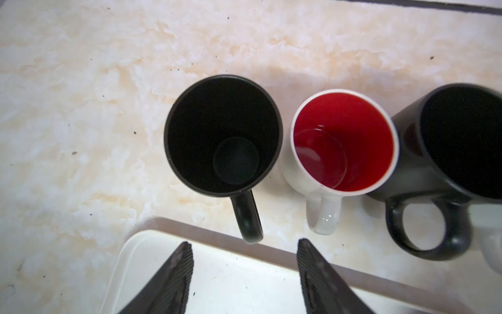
Query: If the red-lined white mug @ (342, 141) is to end up where the black mug @ (448, 146) is now, must it go left or right in the camera view?
Result: Right.
Query: Explaining to a person looking back at the camera: is the black mug @ (448, 146) on their left or right relative to the red-lined white mug @ (342, 141)?
Result: Left.
